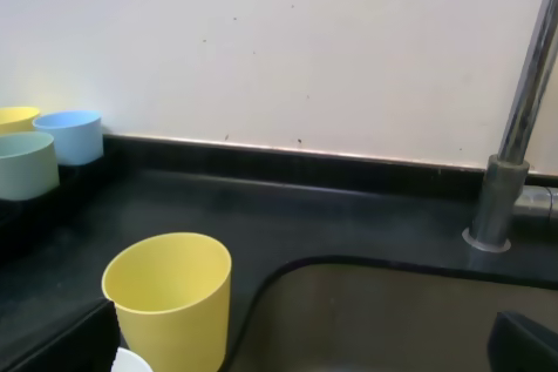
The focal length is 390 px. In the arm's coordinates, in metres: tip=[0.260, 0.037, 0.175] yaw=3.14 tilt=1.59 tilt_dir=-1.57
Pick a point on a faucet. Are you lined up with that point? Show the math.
Faucet: at (521, 133)
Spot straight below the gripper: below the picture
Offset right in the picture ≈ 0.200 m
Offset up in the picture ≈ 0.280 m
Picture right, in the arm's axes = (cos(yaw), sin(yaw)) = (cos(3.14), sin(3.14)) = (-1.000, 0.002)
Picture up, in the arm's axes = (-sin(yaw), cos(yaw)) = (-0.002, -1.000)
Move = offset right * picture right + offset up * picture up = 0.200 * (-1.000, 0.002) + 0.280 * (-0.002, -1.000) = (-0.201, -0.280) m
New position = tip + move = (0.260, 0.037) + (-0.201, -0.280) = (0.059, -0.243) m
Length of the move = sqrt((-0.201)^2 + (-0.280)^2) = 0.345 m
Lined up (within 0.02 m)? 0.345 >= 0.02, so no
